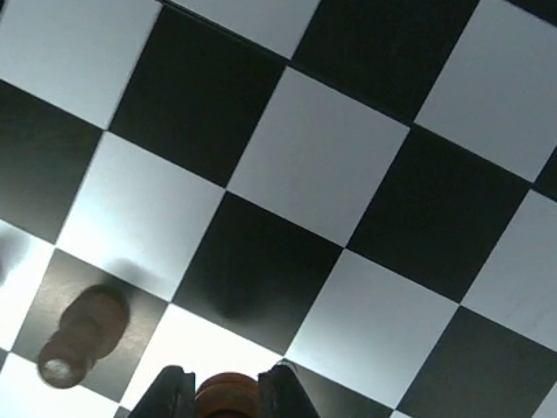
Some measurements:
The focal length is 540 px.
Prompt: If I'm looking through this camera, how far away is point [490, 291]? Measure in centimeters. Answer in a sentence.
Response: The depth is 13.4 cm.

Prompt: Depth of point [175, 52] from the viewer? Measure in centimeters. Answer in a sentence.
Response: It's about 12.0 cm away.

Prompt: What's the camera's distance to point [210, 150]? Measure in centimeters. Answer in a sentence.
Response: I'd estimate 12.5 cm.

